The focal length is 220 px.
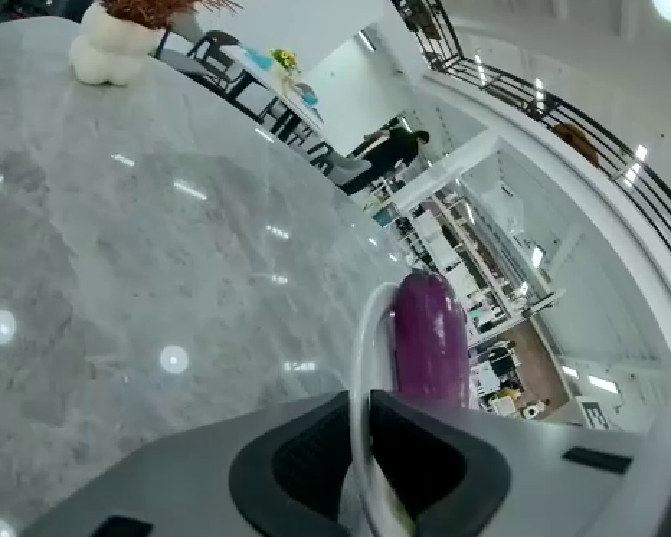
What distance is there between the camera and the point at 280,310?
0.209 metres

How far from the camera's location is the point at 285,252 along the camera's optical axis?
0.886 ft

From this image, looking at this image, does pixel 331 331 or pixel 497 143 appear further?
pixel 497 143

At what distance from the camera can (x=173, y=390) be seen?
0.341 feet

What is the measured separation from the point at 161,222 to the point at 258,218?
12.0 centimetres

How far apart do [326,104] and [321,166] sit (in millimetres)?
4392

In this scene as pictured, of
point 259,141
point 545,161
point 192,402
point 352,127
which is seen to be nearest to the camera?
point 192,402

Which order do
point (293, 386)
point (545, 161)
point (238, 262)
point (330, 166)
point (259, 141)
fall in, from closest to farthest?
1. point (293, 386)
2. point (238, 262)
3. point (259, 141)
4. point (330, 166)
5. point (545, 161)

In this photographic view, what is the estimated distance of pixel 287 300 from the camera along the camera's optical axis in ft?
0.737

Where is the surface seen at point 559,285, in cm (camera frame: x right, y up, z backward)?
(420.3, -25.0, -287.7)

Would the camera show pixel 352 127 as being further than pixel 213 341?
Yes

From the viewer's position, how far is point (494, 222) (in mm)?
2073

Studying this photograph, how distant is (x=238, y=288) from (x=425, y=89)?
4932 millimetres

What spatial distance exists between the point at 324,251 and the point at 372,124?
6261 millimetres

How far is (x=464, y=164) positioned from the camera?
2.462 m

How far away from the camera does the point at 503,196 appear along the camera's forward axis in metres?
1.962

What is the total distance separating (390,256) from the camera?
0.661 metres

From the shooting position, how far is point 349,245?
17.51 inches

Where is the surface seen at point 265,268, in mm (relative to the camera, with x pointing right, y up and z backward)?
(-74, 0, -228)

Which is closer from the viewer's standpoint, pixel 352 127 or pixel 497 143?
pixel 497 143

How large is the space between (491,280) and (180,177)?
2.421m

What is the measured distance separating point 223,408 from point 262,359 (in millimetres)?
50

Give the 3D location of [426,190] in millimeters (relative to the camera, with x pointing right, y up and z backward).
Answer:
(1207, 1069, -2706)
